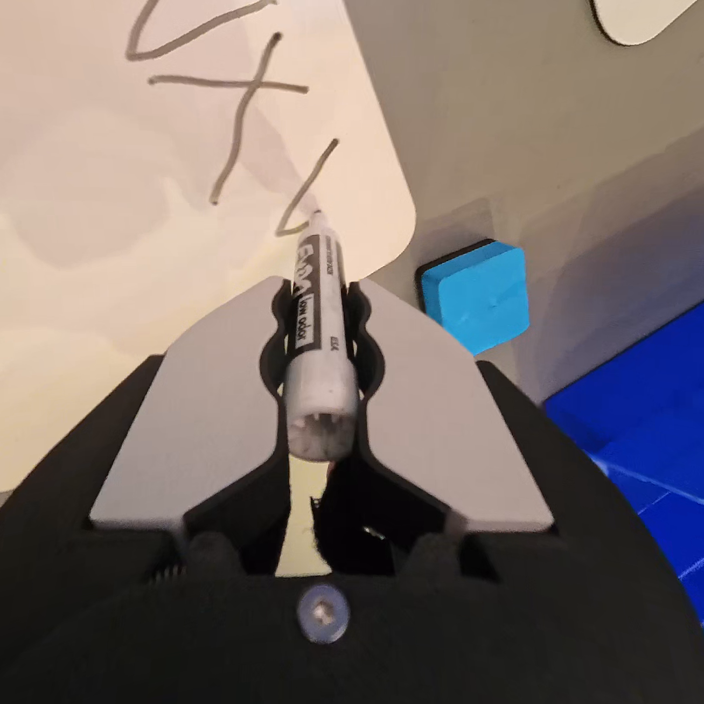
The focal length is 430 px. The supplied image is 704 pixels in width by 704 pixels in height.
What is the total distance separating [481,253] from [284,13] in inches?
5.27

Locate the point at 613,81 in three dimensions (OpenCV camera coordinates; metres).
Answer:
(0.133, -0.140, 0.217)

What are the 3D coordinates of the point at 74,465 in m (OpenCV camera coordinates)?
(-0.045, 0.018, 0.070)

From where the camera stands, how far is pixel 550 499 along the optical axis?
0.236 feet

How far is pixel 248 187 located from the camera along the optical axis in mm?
167

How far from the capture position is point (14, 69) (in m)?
0.123

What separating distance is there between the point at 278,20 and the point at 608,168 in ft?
0.637

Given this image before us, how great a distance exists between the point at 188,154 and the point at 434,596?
160 mm

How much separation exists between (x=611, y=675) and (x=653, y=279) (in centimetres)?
30.8

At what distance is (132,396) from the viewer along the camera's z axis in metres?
0.082

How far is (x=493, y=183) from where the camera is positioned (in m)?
0.215

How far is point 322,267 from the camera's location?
0.431ft

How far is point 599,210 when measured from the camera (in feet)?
0.822

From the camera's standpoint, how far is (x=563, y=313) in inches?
10.81

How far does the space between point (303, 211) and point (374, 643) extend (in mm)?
162

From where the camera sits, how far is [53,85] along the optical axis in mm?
129

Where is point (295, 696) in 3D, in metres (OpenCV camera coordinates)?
(-0.006, 0.034, 0.047)

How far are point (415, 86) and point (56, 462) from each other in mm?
187
